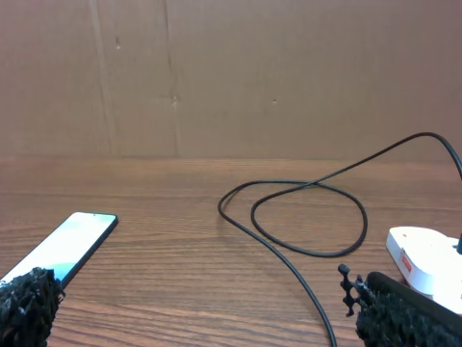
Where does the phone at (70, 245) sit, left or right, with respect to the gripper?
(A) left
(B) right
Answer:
(A) left
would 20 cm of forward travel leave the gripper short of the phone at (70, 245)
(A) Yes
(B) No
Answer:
(A) Yes
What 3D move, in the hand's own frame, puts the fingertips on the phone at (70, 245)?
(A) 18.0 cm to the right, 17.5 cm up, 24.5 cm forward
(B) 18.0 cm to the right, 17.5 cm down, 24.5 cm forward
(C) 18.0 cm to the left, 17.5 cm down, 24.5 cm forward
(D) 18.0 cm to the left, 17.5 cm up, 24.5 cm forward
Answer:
(C) 18.0 cm to the left, 17.5 cm down, 24.5 cm forward
